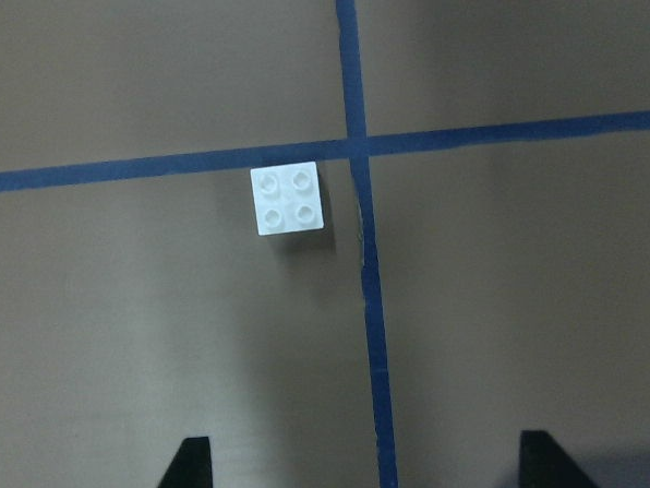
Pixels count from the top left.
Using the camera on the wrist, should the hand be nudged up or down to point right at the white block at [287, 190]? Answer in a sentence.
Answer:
Move up in the image.
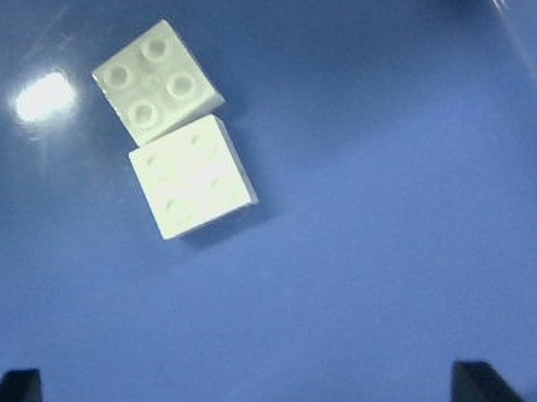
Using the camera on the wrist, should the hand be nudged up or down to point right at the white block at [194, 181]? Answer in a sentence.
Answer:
Move up in the image.
